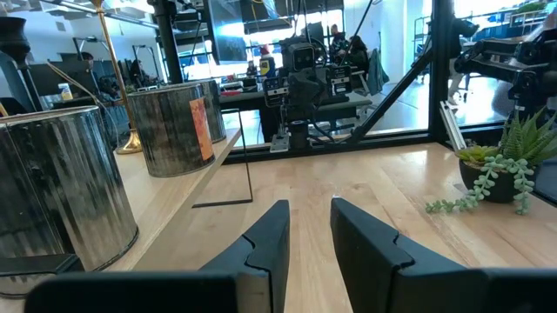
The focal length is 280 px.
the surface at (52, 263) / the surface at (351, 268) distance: 120 mm.
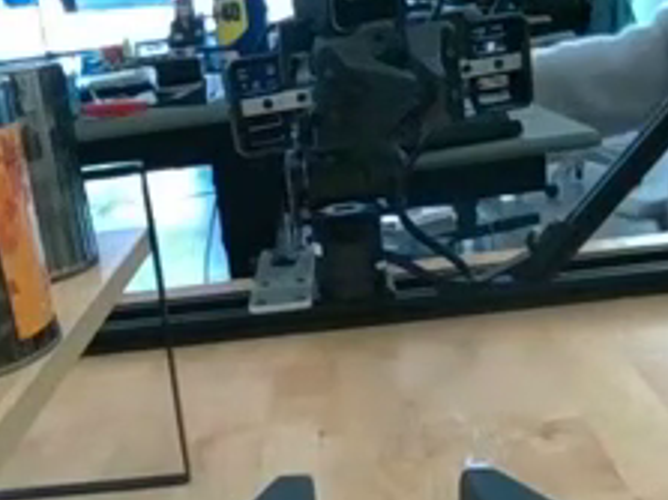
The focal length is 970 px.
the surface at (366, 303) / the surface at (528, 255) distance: 130 mm.
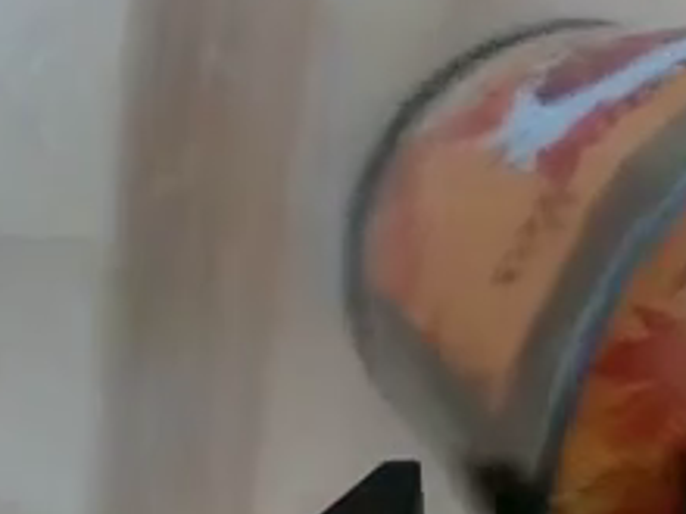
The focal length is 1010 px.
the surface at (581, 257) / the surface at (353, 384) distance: 92 mm.
